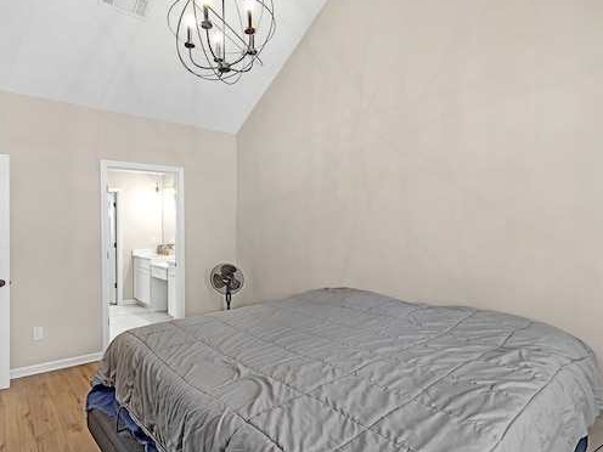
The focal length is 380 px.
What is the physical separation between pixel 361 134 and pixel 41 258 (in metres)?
3.01

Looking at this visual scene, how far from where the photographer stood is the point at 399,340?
1.87 meters

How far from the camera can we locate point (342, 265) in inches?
130

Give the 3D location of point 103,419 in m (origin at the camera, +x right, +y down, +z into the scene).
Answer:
(-0.93, 0.91, 1.69)

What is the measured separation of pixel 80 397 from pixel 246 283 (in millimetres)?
2043

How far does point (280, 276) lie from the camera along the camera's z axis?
3945mm

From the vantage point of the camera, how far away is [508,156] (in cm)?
234

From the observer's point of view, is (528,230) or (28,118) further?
(28,118)

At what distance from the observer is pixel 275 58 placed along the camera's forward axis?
3.80 m

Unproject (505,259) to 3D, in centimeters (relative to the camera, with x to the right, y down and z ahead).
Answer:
(123, 21, 235)

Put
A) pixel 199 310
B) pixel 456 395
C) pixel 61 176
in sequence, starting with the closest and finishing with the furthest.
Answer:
pixel 456 395
pixel 61 176
pixel 199 310

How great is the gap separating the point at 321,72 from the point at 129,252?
173 inches

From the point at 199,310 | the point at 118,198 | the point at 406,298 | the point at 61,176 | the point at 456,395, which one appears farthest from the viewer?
the point at 118,198

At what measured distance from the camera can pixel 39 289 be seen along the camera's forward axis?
127 inches

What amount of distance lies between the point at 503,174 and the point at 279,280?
235 cm

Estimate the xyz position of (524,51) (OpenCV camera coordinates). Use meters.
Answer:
(1.29, -1.01, 2.28)

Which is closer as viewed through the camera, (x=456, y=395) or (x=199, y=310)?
(x=456, y=395)

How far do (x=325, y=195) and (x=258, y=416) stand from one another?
2495mm

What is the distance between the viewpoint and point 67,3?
265cm

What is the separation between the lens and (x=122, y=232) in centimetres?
596

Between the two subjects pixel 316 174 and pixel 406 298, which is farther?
pixel 316 174

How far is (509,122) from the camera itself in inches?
91.8

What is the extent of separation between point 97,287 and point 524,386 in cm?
357
